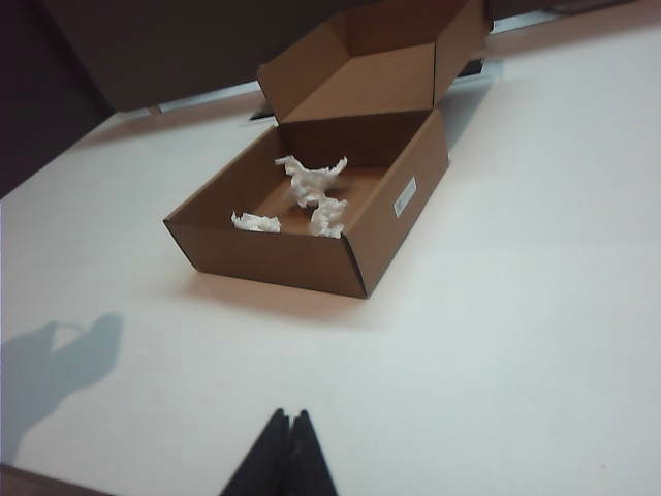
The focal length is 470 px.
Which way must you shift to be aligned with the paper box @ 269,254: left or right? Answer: The side of the gripper that the paper box @ 269,254 is on is the left.
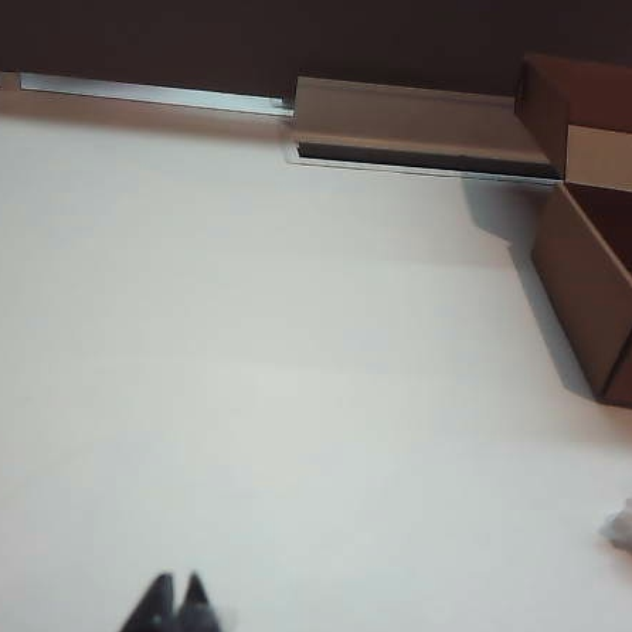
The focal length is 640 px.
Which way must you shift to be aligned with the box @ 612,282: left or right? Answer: The side of the gripper that the box @ 612,282 is on is the right.
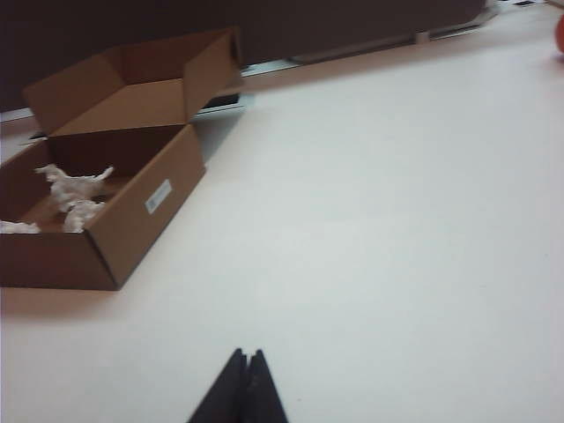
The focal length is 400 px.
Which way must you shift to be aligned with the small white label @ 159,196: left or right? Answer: The side of the gripper that the small white label @ 159,196 is on is the left.
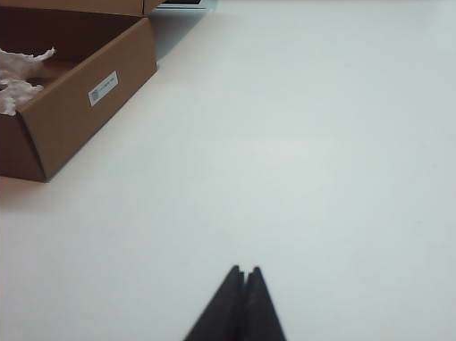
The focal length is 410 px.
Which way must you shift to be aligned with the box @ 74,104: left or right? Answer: The side of the gripper that the box @ 74,104 is on is the left.
